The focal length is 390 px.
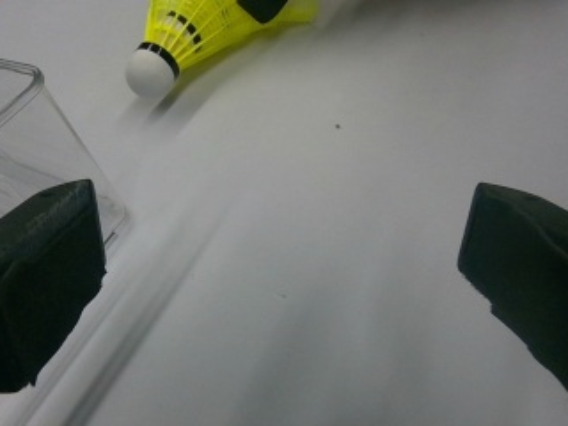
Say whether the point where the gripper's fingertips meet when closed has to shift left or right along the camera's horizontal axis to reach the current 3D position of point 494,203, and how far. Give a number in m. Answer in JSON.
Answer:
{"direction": "right", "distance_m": 0.041}

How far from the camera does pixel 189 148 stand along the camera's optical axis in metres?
0.204

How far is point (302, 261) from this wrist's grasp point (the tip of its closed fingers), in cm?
4.5

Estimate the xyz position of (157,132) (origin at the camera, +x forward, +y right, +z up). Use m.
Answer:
(0.215, -0.073, 0.046)

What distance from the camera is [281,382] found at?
5.08 inches

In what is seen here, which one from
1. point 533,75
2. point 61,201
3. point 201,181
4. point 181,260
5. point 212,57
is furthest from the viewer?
point 212,57

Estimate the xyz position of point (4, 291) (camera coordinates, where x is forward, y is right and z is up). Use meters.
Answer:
(0.056, -0.044, -0.012)

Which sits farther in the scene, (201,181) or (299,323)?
(201,181)

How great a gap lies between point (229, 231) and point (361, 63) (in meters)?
0.136

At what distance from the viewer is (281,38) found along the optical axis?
26.0 cm

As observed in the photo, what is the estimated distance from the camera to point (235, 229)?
0.553 feet

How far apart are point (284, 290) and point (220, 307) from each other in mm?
26

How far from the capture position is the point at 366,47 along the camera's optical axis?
0.792ft

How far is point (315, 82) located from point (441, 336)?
6.03 inches

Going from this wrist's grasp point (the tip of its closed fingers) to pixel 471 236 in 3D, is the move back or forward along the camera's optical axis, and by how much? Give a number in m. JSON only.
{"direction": "back", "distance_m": 0.025}

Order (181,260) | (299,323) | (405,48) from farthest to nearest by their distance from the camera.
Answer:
(405,48) → (181,260) → (299,323)

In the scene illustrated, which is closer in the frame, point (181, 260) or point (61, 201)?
point (61, 201)

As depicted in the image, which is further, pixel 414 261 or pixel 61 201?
pixel 414 261

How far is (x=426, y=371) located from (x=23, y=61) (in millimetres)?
343

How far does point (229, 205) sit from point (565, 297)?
133 millimetres

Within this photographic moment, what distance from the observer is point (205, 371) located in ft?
0.437

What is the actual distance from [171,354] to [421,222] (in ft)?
0.364

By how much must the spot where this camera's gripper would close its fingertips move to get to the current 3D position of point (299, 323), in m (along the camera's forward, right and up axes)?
(0.028, 0.004, -0.034)

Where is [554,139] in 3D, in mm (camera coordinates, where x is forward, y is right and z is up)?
(181, 121, 33)

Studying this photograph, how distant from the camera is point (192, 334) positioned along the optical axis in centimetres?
14.2

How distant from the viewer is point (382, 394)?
0.124 meters

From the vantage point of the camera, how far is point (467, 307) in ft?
0.455
